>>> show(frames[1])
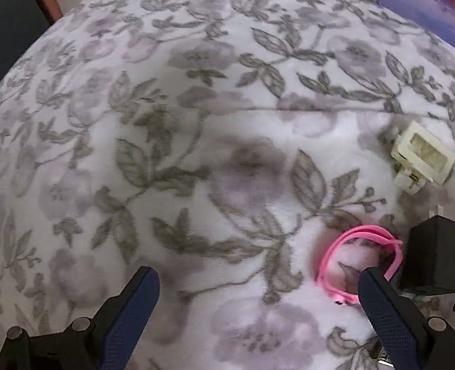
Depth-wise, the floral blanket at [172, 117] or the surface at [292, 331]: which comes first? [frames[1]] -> The surface at [292, 331]
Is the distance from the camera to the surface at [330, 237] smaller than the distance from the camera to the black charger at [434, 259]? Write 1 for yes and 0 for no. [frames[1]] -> 0
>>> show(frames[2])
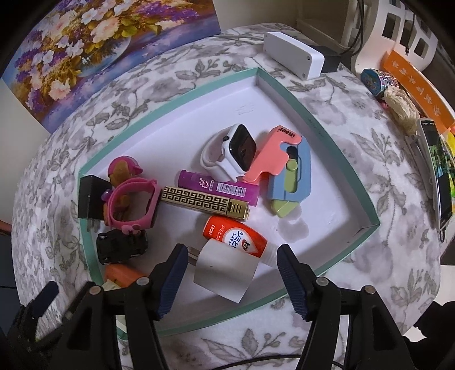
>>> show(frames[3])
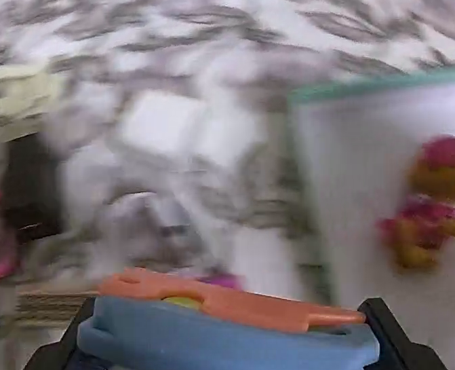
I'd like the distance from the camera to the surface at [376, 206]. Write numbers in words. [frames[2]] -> Fourteen centimetres
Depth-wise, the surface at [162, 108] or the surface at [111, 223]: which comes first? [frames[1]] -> The surface at [111, 223]
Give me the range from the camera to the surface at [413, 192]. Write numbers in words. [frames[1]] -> Seventeen centimetres
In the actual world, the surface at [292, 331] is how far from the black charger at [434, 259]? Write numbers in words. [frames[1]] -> Ten centimetres
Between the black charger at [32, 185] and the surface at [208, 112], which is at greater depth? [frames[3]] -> The surface at [208, 112]
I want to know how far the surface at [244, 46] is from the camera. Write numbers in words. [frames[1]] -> Twenty-five centimetres
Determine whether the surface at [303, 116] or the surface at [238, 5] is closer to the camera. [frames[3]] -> The surface at [303, 116]
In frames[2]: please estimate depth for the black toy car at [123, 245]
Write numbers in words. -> Fourteen centimetres
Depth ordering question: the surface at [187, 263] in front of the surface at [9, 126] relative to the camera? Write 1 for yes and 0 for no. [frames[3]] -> 1
